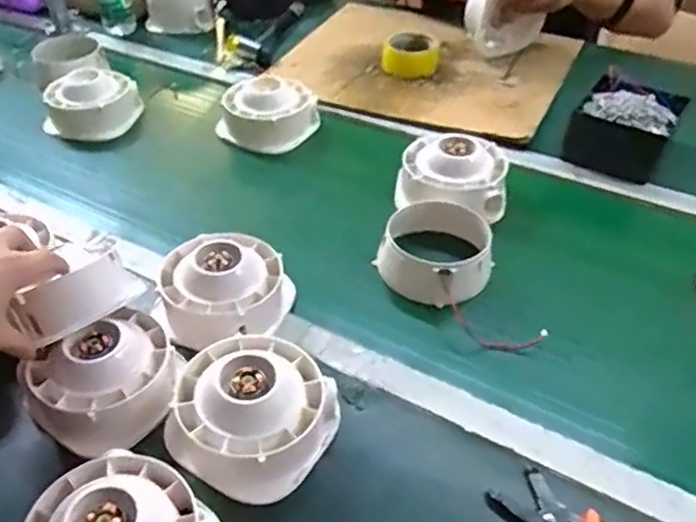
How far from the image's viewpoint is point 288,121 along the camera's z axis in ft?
3.048

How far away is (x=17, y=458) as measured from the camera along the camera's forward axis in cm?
51.4

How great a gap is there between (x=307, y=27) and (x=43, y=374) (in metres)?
0.918

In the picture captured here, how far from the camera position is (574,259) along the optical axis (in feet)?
2.554

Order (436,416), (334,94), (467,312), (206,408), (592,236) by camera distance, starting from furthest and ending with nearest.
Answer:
(334,94), (592,236), (467,312), (436,416), (206,408)

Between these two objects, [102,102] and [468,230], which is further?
[102,102]

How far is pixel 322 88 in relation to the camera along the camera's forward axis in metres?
1.024

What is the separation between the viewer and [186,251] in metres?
0.657

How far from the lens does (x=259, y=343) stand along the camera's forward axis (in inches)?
22.57

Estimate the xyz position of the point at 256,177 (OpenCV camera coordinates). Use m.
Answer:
(-0.132, -0.116, 0.896)

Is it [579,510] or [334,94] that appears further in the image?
[334,94]

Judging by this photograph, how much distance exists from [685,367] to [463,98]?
53.5 centimetres

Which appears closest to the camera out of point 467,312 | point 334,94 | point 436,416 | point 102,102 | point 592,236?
point 436,416

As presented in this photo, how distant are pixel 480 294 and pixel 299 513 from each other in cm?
33.0

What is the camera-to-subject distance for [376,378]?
61.3 centimetres

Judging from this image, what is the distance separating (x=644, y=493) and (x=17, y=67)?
3.634 ft

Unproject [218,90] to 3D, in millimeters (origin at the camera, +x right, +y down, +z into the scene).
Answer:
(-224, -288, 1089)

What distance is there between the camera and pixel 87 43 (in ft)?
3.414

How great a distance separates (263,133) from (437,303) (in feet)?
1.250

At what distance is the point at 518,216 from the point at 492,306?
14.6 cm

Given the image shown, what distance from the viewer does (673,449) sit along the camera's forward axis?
61.8 cm

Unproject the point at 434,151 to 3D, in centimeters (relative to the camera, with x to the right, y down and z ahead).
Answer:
(10.6, -13.6, 82.9)
